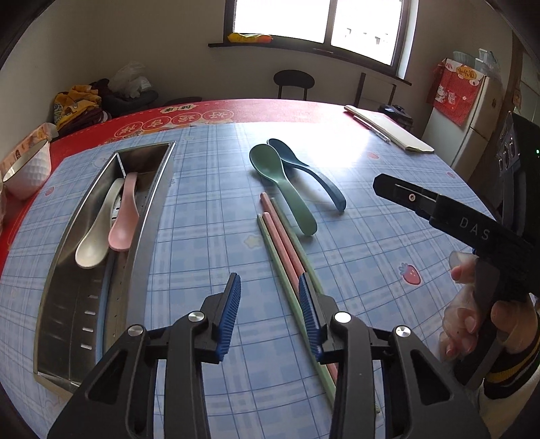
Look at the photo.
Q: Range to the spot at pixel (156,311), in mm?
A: 133 mm
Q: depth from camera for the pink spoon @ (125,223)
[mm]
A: 168 mm
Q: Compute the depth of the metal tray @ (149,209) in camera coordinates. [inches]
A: 5.9 in
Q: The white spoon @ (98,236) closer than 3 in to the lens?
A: No
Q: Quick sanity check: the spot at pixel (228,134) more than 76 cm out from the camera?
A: No
